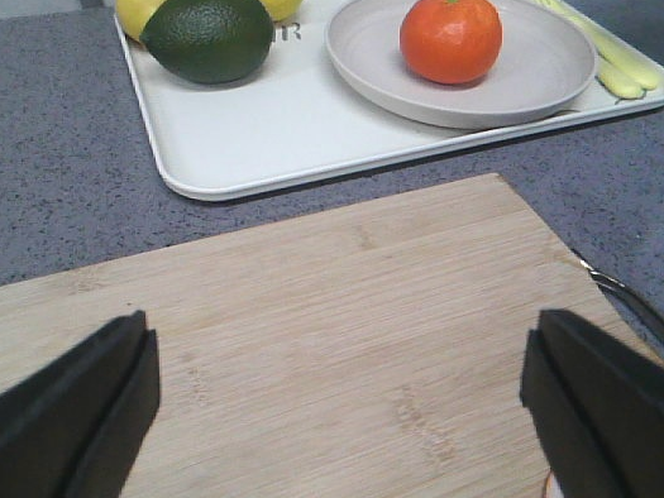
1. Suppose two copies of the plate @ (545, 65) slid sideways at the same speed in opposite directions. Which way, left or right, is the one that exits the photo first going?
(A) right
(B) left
A
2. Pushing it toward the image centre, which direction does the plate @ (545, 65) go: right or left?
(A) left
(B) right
A
